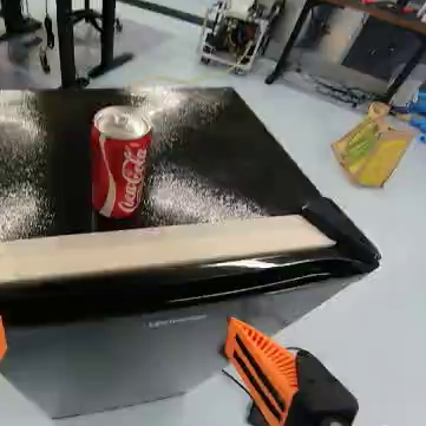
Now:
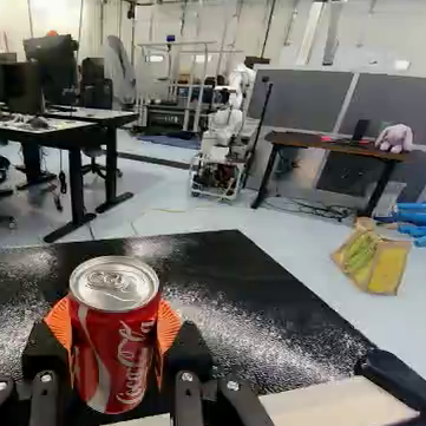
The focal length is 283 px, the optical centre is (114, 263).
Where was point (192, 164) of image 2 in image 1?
[208, 18]
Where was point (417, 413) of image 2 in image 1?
[333, 242]
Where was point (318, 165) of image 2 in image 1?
[350, 34]
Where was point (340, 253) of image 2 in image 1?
[342, 141]
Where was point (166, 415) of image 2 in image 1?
[133, 230]
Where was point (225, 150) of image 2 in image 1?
[250, 0]
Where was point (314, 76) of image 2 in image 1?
out of view
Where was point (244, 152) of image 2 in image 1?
[272, 6]
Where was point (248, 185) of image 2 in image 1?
[267, 53]
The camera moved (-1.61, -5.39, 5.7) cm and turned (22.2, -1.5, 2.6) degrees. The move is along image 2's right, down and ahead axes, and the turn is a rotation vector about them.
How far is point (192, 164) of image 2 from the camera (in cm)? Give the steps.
In image 1: (208, 18)
Lens distortion: small
With the camera's turn undone = (208, 18) rotated by (-22.2, 1.5, -2.6) degrees = (189, 163)
Disparity in x = 189 - 192 = -3 px, too small to triangulate
Depth by eye ~ 301.0 cm
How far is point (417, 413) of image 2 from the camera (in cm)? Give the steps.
In image 1: (333, 242)
Lens distortion: too large to triangulate
Depth by eye ~ 25.9 cm
